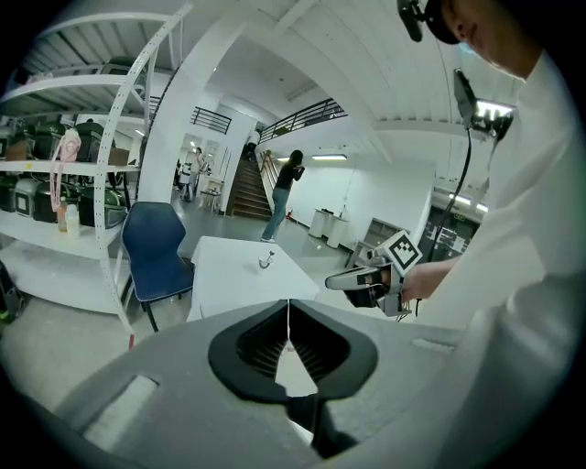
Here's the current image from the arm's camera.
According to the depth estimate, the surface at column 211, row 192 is 2.80 meters from the camera.
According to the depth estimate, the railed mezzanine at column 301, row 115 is 3.86 meters from the camera.
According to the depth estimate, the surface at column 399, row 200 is 2.56 meters from the camera.
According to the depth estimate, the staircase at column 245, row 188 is 4.01 meters from the camera.
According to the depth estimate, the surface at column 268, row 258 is 0.74 meters from the camera.
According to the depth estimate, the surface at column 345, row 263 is 3.10 meters from the camera.
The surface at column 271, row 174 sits 4.68 meters from the camera.
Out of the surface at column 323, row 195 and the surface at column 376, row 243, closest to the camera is the surface at column 376, row 243.
